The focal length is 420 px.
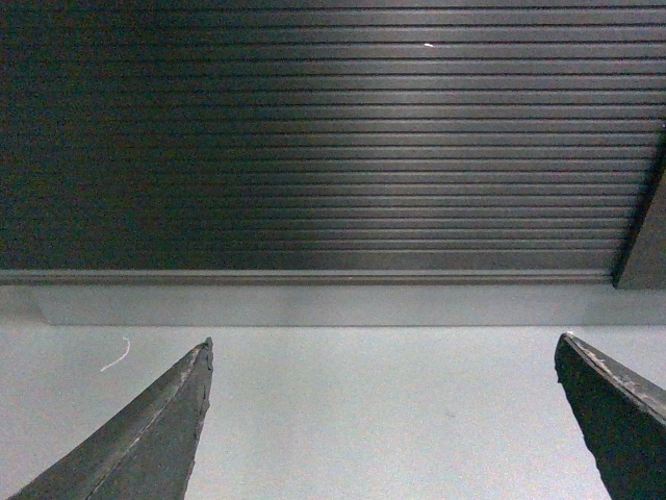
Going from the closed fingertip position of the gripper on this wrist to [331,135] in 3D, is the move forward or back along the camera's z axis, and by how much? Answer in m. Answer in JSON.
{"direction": "forward", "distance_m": 0.605}

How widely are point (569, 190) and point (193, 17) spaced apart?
0.691 meters

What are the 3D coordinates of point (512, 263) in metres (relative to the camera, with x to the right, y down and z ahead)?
(0.340, 0.010, 0.831)

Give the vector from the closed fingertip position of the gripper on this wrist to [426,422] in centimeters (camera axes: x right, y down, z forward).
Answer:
(14.0, 26.7, 63.5)

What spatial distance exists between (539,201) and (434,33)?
1.151 ft

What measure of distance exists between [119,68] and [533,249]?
2.597ft

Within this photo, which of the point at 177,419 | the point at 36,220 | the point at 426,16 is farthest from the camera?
the point at 36,220

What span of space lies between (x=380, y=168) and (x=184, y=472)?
2.213ft

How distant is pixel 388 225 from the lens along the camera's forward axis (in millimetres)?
787

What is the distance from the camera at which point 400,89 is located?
66.1 cm

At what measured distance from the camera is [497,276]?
851mm

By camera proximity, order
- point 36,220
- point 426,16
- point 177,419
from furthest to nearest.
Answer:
1. point 36,220
2. point 426,16
3. point 177,419

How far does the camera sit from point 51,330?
933mm

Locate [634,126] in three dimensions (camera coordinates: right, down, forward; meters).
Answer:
(0.495, -0.223, 0.705)

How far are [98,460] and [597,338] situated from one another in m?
1.053

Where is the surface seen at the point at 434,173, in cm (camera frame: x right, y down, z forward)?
(16.3, -14.9, 73.6)

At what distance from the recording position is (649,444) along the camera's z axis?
71 mm

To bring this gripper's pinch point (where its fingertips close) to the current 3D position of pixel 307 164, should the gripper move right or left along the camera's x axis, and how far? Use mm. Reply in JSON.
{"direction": "left", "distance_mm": 67}

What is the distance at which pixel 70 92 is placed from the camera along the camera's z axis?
0.661 metres

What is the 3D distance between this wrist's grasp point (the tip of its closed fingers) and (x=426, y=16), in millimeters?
640

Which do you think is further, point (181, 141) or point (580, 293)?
point (580, 293)

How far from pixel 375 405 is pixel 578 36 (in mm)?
687

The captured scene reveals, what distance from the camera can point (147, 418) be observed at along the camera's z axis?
2.94 inches

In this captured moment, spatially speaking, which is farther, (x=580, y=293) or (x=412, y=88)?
(x=580, y=293)

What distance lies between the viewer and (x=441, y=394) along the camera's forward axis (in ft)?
2.549

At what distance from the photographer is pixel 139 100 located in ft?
2.198
